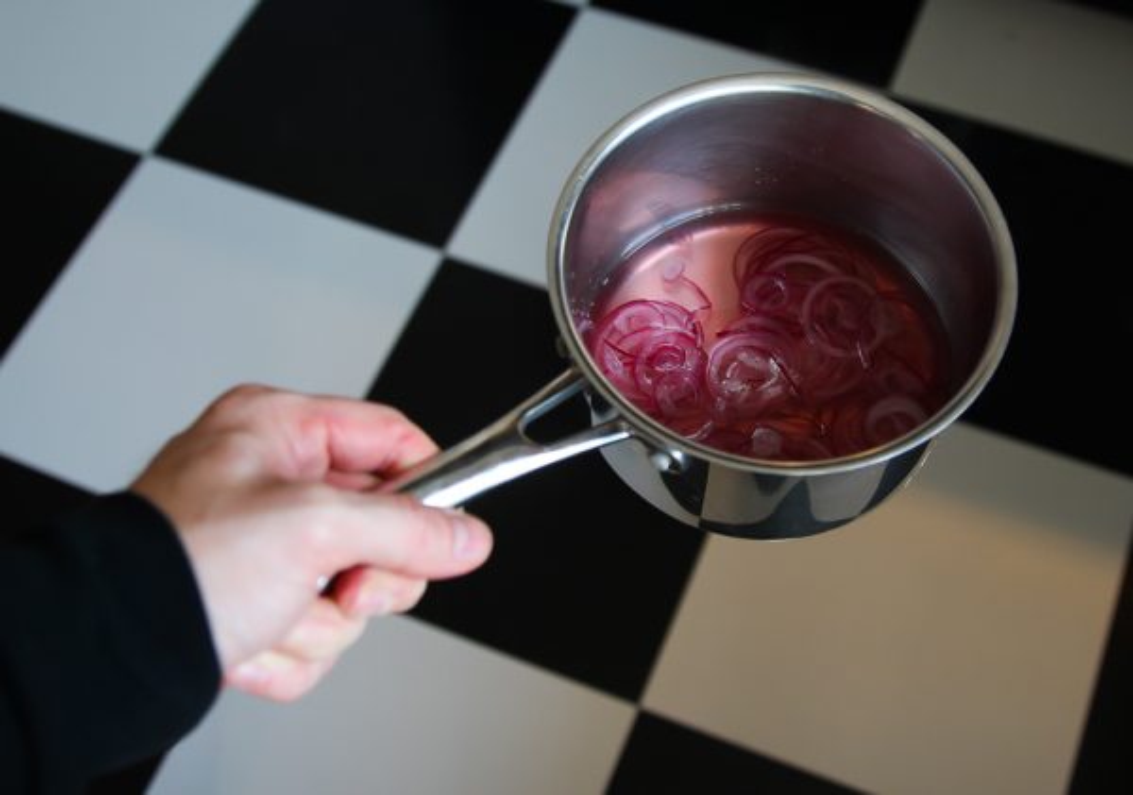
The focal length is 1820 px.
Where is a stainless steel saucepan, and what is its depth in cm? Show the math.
Position in the image: (786, 176)
Opposite edges: (435, 505), (945, 142)
Span in pixels = √((945 − 435)² + (505 − 142)²) = 626 px
Real span ≈ 22.2 cm
Distance = focal length × real span ÷ span in pixels = 1820 × 22.2 ÷ 626 = 64.5 cm
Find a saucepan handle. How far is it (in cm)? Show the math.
Position in the image: (505, 450)
Opposite edges: (388, 490), (620, 420)
Span in pixels = √((620 − 388)² + (490 − 420)²) = 242 px
Real span ≈ 8.0 cm
Distance = focal length × real span ÷ span in pixels = 1820 × 8.0 ÷ 242 = 60.2 cm
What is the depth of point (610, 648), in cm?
85.7
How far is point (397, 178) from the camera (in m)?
1.02
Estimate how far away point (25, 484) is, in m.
0.92
